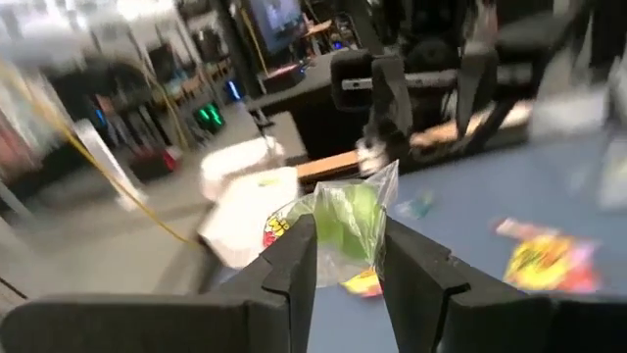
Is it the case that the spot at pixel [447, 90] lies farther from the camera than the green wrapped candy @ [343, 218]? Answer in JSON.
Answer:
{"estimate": true}
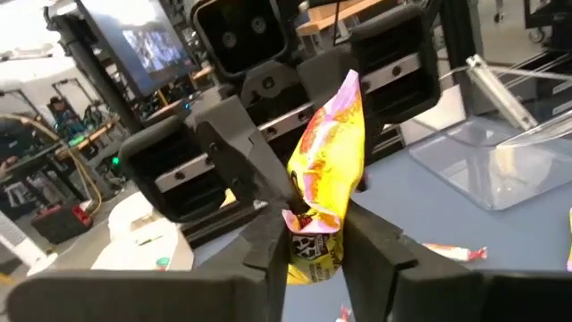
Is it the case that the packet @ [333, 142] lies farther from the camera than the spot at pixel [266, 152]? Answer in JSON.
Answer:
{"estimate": false}
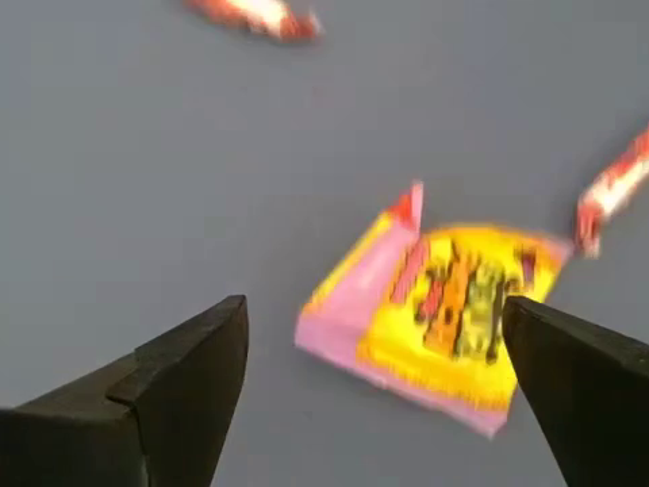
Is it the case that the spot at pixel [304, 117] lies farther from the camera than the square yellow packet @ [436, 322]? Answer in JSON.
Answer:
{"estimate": true}
